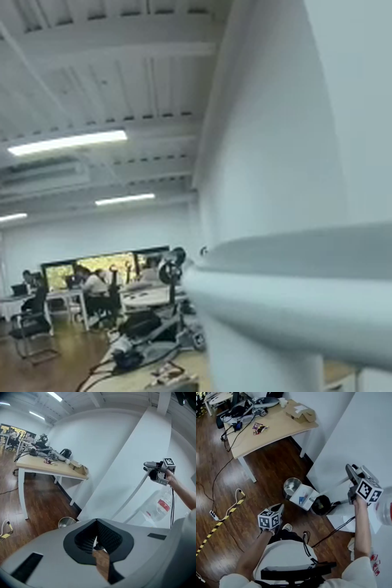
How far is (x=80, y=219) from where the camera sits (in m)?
5.08

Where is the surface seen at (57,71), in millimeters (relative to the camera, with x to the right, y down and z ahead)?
(-1378, -1248, 2521)

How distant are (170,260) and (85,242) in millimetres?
3458

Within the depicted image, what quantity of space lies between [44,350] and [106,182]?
304.4 centimetres

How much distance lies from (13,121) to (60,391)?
3.20 meters

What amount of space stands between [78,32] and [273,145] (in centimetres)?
176.9

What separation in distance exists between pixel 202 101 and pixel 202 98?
9.0cm

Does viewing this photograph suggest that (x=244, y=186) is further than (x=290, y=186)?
Yes

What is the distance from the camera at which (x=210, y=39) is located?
2030 millimetres

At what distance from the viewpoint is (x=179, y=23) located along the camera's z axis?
2.04 m

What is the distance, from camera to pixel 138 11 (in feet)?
6.61

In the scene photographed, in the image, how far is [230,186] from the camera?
249.8cm

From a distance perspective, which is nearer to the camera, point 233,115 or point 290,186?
point 290,186

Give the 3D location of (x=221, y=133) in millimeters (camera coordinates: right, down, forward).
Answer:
(246, -635, 2690)

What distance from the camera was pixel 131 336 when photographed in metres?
1.15

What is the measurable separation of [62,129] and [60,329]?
3633mm

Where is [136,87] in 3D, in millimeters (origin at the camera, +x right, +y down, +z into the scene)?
(-687, -1240, 3049)

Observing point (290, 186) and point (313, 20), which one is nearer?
point (313, 20)

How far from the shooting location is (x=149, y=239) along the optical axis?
201.78 inches

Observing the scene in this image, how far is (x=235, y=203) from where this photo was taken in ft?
7.71

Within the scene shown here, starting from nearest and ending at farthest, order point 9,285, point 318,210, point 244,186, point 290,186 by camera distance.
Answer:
point 318,210
point 290,186
point 244,186
point 9,285

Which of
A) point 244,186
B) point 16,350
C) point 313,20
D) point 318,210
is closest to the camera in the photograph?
point 313,20

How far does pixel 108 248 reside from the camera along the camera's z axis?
5025mm
